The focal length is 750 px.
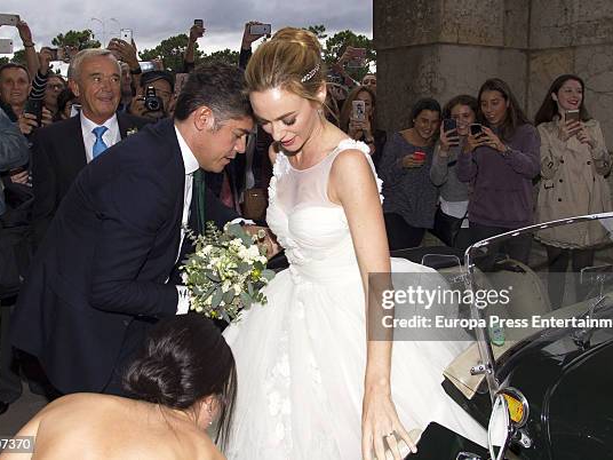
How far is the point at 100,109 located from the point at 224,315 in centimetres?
208

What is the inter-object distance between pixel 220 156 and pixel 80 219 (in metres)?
0.58

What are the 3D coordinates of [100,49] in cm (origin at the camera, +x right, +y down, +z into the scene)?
(-130, -114, 474)

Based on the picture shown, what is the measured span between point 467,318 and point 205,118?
3.90 feet

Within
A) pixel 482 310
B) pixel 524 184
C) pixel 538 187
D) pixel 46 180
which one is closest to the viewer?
pixel 482 310

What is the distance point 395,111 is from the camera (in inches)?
286

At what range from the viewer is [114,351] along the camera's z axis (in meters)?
2.93

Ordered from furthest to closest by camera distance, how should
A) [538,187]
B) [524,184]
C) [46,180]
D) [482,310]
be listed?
[538,187] → [524,184] → [46,180] → [482,310]

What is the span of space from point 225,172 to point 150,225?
3.47m

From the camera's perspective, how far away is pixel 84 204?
2.82 metres

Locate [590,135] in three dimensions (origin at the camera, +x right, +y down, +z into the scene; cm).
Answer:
(204, -68, 539)

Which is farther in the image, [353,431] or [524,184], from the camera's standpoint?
[524,184]

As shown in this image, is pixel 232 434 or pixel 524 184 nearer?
pixel 232 434

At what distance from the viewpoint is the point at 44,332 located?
2983 mm

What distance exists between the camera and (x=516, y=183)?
5366mm

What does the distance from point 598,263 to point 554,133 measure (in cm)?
330

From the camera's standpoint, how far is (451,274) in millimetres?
2921

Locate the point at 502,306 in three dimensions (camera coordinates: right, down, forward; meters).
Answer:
(0.59, 0.23, 2.28)

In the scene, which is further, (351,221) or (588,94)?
(588,94)

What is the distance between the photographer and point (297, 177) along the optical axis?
3.04 metres

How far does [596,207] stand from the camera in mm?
5425

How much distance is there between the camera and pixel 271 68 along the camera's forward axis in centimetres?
264

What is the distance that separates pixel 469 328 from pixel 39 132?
3.08 m
